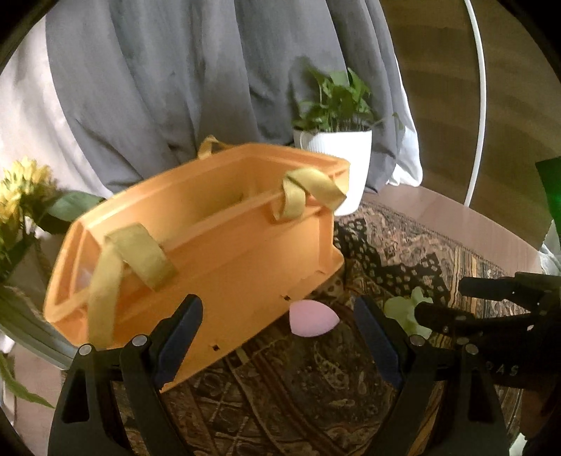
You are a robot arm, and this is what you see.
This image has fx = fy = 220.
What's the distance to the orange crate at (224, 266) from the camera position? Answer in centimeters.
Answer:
15 cm
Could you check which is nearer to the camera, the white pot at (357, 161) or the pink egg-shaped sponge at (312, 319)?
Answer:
The pink egg-shaped sponge
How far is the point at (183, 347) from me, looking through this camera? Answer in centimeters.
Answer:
8 cm
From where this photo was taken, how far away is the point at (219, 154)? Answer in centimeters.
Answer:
29 cm
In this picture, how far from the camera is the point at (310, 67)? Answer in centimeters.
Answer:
31 cm
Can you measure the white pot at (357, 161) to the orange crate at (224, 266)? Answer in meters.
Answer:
0.28 m
